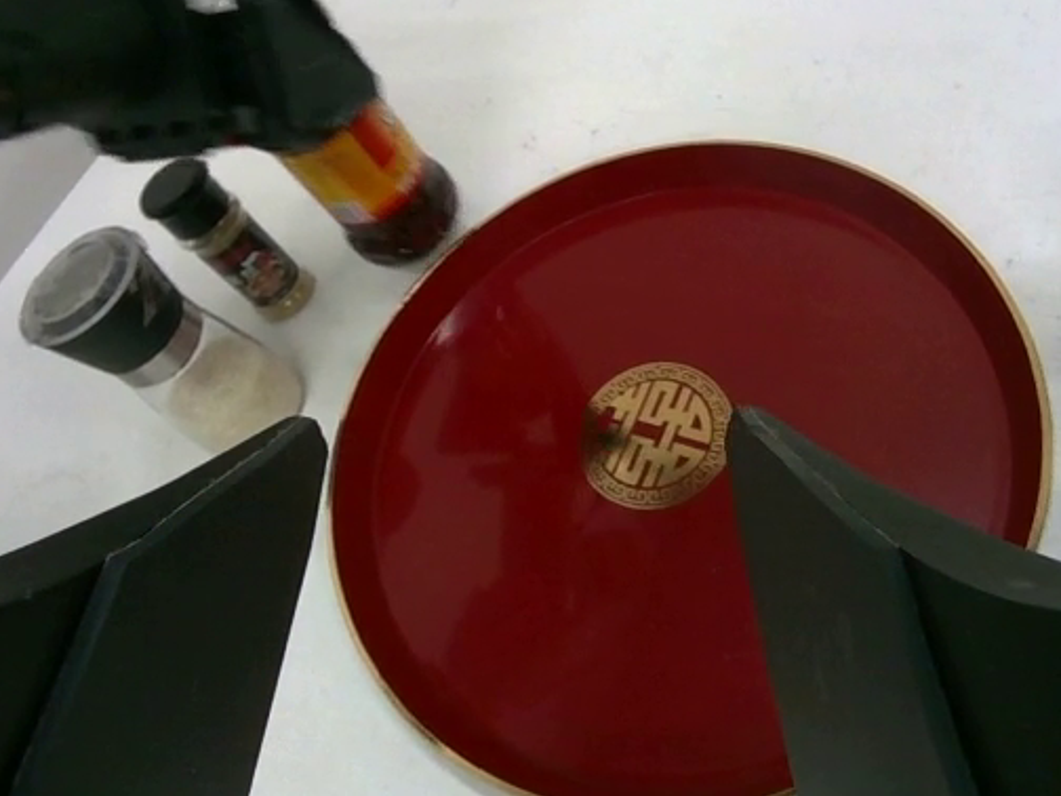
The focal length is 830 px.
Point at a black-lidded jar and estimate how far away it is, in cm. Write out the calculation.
Location: (203, 215)
Endpoints: (157, 172), (296, 311)
Apparent span = sqrt((296 - 157)^2 + (311 - 172)^2) = 197 px
Actual span ≈ 10.8 cm
Distance from the camera = focal length * actual span / apparent span = 830 * 10.8 / 197 = 45.5 cm
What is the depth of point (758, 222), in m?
0.41
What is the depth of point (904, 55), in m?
0.44
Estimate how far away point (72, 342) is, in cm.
34.8
